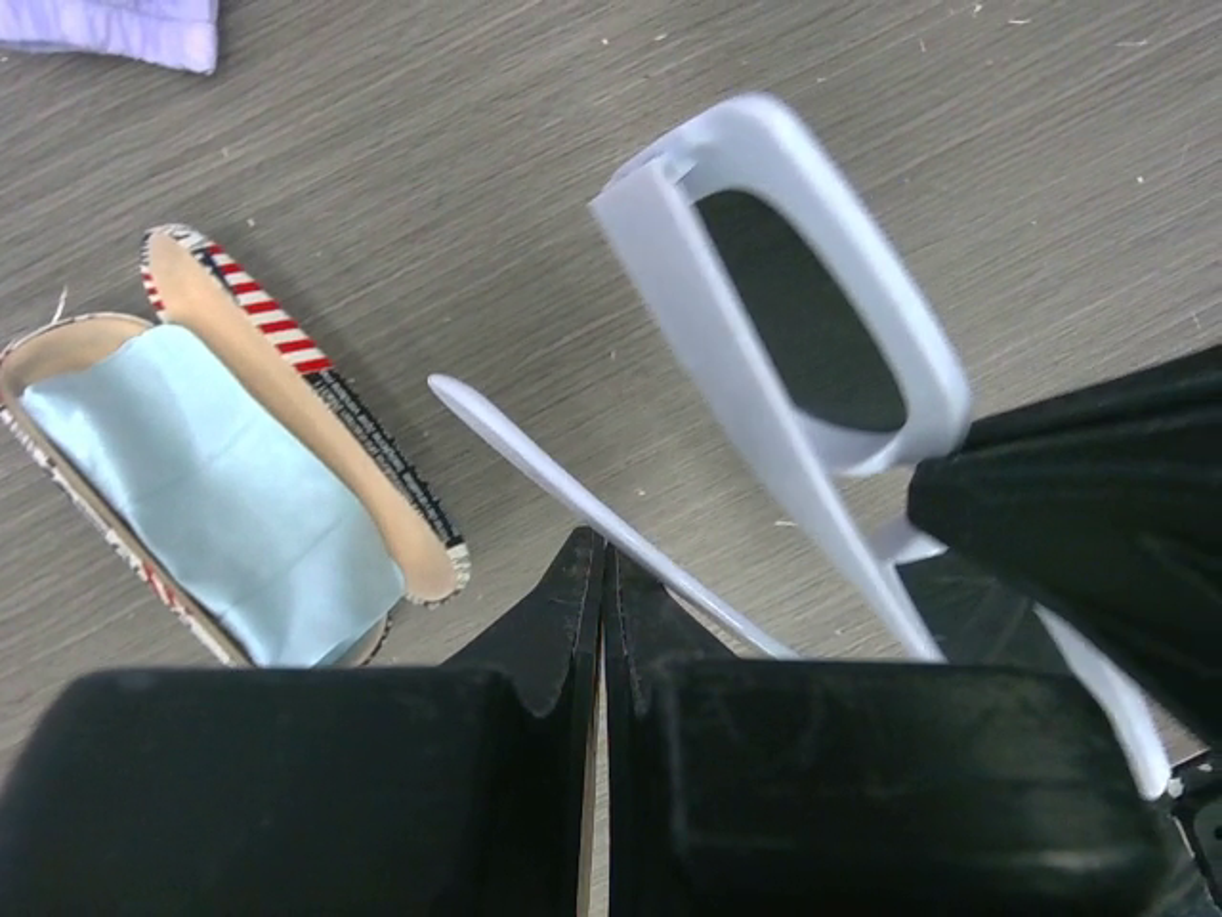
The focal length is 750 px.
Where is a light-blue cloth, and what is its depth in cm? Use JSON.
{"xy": [252, 524], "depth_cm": 27.1}
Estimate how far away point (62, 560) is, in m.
0.29
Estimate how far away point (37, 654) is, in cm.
29.2
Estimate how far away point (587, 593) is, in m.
0.11
